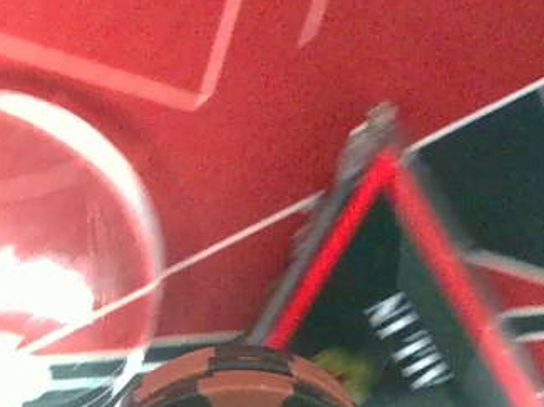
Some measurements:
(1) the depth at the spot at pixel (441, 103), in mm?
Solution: 109 mm, roughly.
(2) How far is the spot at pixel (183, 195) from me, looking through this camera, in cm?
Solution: 11.0 cm or so.
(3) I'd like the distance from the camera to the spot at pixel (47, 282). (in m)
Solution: Maybe 0.108 m.
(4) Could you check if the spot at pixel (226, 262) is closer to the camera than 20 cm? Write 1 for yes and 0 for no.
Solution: 1
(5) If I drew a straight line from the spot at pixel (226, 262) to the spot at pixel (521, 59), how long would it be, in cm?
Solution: That's roughly 5.8 cm.
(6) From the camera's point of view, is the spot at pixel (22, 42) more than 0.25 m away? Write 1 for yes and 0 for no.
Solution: 0
